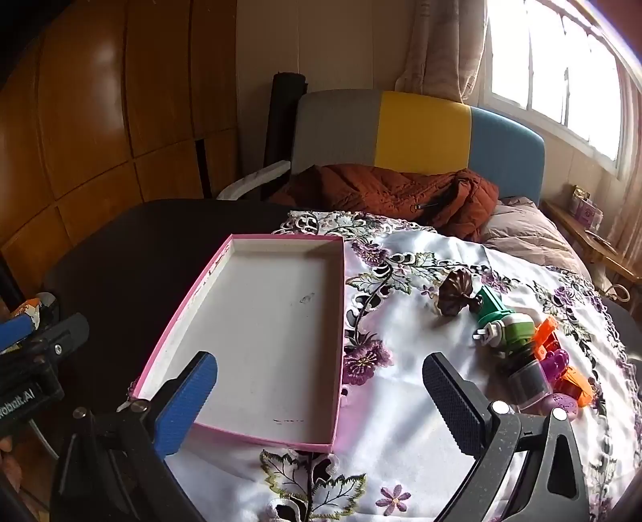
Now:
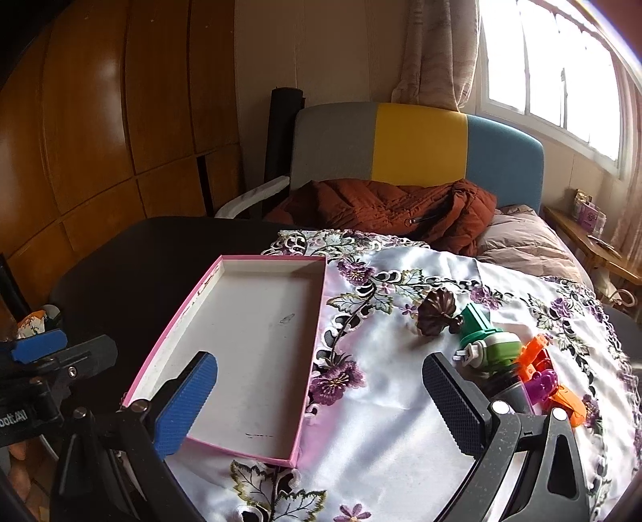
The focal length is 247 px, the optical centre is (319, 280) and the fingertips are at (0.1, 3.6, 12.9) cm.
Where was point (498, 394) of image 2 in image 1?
[518, 371]
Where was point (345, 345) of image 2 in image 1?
[369, 324]
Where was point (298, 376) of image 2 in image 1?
[324, 356]
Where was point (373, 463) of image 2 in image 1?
[409, 442]
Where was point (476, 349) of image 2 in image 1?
[495, 328]
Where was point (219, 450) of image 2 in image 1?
[245, 439]
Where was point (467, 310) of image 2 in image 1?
[483, 292]
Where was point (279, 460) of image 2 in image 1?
[313, 445]
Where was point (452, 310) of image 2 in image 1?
[469, 291]
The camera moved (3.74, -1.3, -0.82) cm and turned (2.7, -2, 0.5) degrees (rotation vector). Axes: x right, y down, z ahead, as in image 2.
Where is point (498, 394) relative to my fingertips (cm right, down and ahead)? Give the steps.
Match in image 1: (518, 371)
Lens distortion: too large to triangulate
Depth by eye ≈ 17.9 cm
Right of the camera ≈ 17.9 cm
Down from the camera ≈ 11.4 cm
Offset = (right, down, depth) − fingertips = (17.9, 11.4, 17.9) − (0.1, 3.6, 12.9) = (17.8, 7.8, 5.0) cm
Would closing now pinch that exact spot? no
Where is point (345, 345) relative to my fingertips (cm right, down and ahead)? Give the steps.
Match in image 1: (369, 324)
Lens distortion: small
Without the rotation = (369, 324) rotated by (-2.7, 2, -0.5) degrees = (379, 336)
Shift in x = 379 − 345 = 34 px
Pixels from centre = 379 − 319 = 60 px
Depth = (focal length × move right − pixels from centre × move ahead) ÷ shift = (247 × 3.74 − 60 × (-0.82)) ÷ 34 = (923.78 − (-49.2)) ÷ 34 = 972.98 ÷ 34 = 28.6 cm
Right of the camera ≈ 3.1 cm
Down from the camera ≈ 7.7 cm
Offset = (right, down, depth) − fingertips = (3.1, 7.7, 28.6) − (0.1, 3.6, 12.9) = (3.0, 4.1, 15.7) cm
Would closing now pinch that exact spot? no
